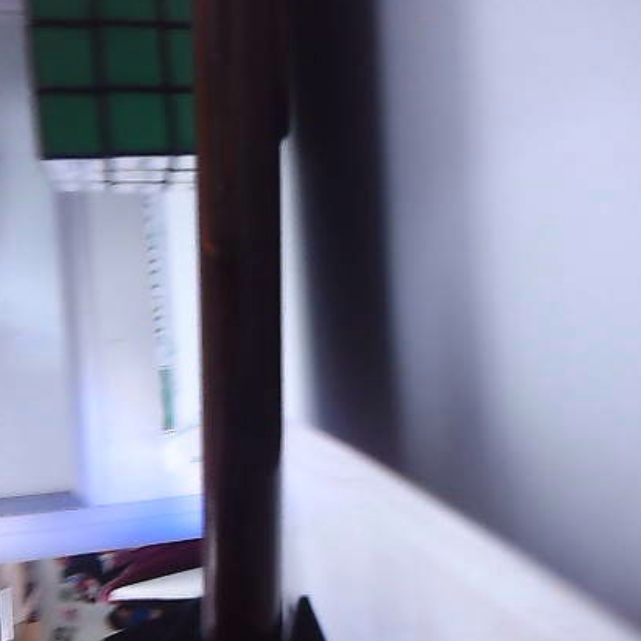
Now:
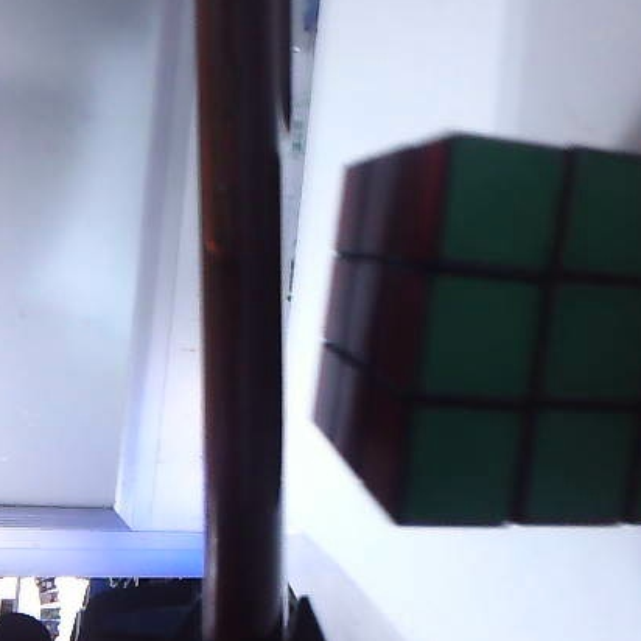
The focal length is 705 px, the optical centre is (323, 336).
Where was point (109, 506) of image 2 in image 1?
[69, 489]
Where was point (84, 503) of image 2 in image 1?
[46, 490]
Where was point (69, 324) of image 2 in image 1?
[6, 336]
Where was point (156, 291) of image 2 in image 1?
[77, 295]
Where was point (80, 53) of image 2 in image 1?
out of view
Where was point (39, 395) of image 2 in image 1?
out of view
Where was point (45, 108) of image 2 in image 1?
out of view
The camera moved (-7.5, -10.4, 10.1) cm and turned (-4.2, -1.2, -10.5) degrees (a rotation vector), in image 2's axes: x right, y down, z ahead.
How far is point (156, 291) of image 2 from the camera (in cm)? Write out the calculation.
In image 1: (77, 295)
Lens distortion: small
Without the rotation = (77, 295) rotated by (4.2, 1.2, 10.5) degrees = (107, 201)
Parallax in y = 201 - 291 = -90 px
Pixels from centre = 201 - 336 = -135 px
Depth = (focal length · move down - pixels from centre · move ahead) / parallax = (705 · (-10.4) - (-135) · 10.1) / (-90) = (-7332 - (-1363.5)) / (-90) = -5968.5 / (-90) = 66.3 cm
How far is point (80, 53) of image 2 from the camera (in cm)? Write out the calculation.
In image 1: out of view, so can't triangulate
Depth by eye ≈ 64.7 cm
